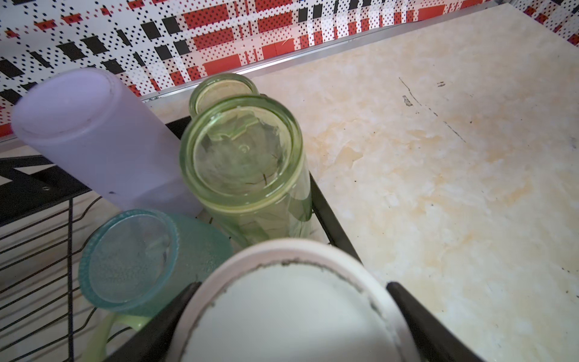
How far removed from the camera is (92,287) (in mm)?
112

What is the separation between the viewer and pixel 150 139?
0.151 metres

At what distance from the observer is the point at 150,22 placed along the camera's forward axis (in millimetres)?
303

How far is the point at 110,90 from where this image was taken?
0.129 meters

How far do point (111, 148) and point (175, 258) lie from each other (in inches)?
3.07

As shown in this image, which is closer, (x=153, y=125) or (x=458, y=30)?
(x=153, y=125)

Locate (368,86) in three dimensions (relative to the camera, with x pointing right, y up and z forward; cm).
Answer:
(13.0, 14.9, 35.0)

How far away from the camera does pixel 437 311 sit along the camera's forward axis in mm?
210

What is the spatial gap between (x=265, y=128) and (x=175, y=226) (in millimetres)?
83

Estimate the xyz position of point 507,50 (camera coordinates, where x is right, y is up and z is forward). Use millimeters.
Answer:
(411, 231, 388)

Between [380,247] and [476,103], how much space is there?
291 mm

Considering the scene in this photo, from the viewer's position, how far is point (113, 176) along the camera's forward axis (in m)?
0.141

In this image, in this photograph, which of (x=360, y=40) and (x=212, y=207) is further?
(x=360, y=40)

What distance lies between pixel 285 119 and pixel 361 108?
0.863 feet

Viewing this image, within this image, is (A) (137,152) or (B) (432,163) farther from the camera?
(B) (432,163)

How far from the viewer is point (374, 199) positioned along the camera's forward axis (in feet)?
0.864

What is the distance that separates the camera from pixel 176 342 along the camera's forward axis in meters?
0.069

